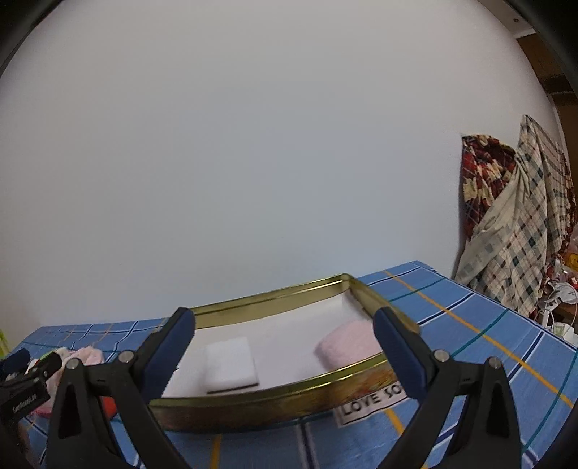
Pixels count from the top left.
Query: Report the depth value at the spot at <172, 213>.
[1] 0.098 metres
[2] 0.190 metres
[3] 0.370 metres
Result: [3]
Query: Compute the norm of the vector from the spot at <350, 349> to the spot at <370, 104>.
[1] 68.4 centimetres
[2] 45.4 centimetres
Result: [2]
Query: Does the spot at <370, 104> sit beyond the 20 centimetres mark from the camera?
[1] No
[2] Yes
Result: [2]
